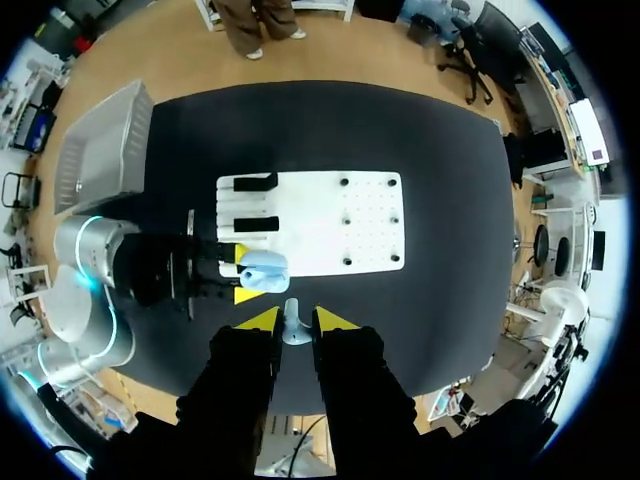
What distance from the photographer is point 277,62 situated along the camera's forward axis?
107.2 cm

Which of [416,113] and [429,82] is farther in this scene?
[429,82]

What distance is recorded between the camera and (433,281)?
330mm

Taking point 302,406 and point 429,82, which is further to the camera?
point 429,82

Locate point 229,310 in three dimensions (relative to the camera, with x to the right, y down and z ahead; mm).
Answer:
(-128, 128, 321)

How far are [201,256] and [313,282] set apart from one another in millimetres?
174

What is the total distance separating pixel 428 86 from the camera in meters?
1.077

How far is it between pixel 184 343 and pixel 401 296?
411 millimetres

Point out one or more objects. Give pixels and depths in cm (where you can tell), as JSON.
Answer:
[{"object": "case", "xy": [265, 273], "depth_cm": 20.5}, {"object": "earbud", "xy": [292, 328]}]

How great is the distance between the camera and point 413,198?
1.067 feet

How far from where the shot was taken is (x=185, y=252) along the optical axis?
20.6cm

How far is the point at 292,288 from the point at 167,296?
0.187 metres

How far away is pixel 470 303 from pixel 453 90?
5.541 feet

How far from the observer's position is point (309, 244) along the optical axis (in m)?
0.317

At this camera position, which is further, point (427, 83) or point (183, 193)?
point (427, 83)

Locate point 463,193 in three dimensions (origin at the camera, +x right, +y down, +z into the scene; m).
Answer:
(0.310, -0.079, 0.329)

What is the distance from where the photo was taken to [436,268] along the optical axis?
330 mm

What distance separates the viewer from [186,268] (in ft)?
0.680
